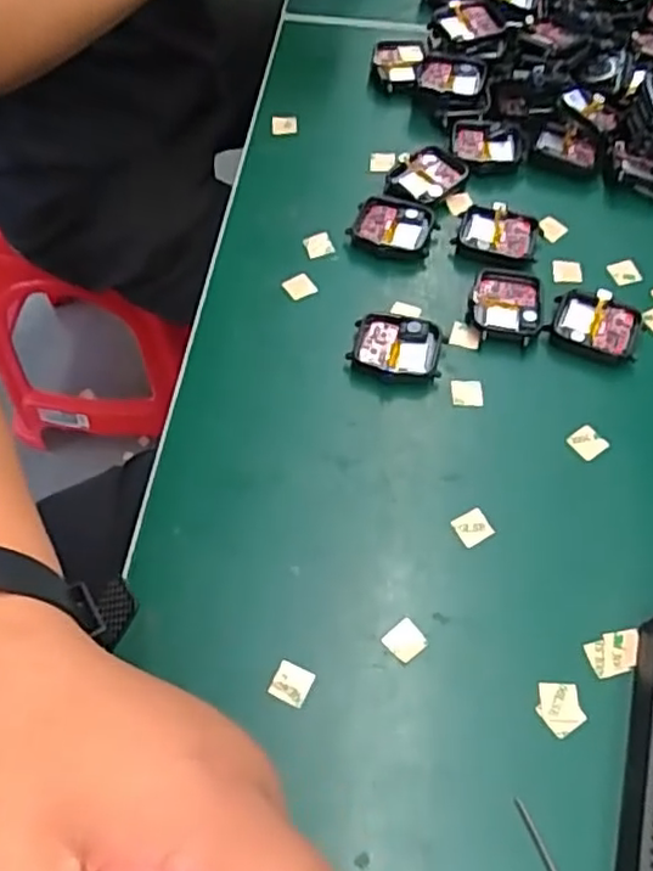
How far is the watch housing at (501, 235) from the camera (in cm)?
43.4
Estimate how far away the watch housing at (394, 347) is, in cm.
39.4
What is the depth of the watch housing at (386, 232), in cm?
43.9
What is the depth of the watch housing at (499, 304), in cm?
40.5
